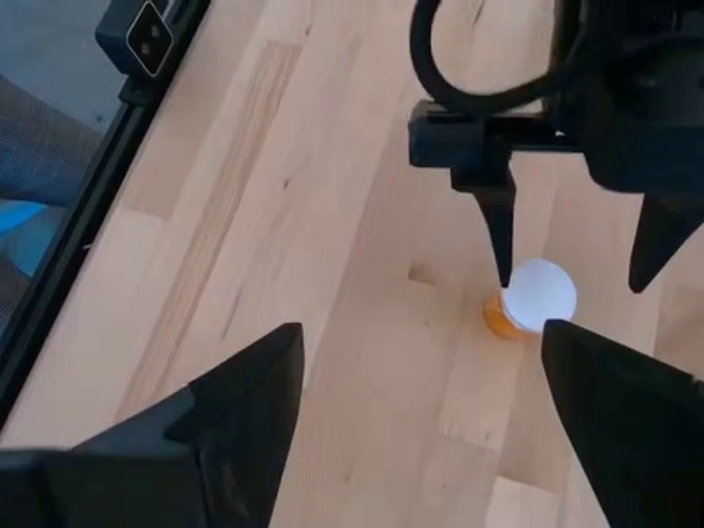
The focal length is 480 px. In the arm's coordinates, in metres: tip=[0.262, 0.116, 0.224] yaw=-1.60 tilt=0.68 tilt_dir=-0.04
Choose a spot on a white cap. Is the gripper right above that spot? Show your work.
White cap: at (539, 295)
Where the gripper would land: (395, 397)
Offset right in the picture ≈ 0.084 m
Offset up in the picture ≈ 0.056 m
Picture right, in the arm's axes = (cos(yaw), sin(yaw)) = (cos(-1.60), sin(-1.60)) = (-0.029, -1.000)
Picture up, in the arm's axes = (-sin(yaw), cos(yaw)) = (1.000, -0.029)
Move = offset right × picture right + offset up × picture up = 0.084 × (-0.029, -1.000) + 0.056 × (1.000, -0.029) = (0.054, -0.086) m
Target = tip + move = (0.262, 0.116) + (0.054, -0.086) = (0.316, 0.030) m
Distance to move = √(0.054² + (-0.086)²) = 0.102 m
Lined up (within 0.02 m)? 0.102 ≥ 0.02, so no
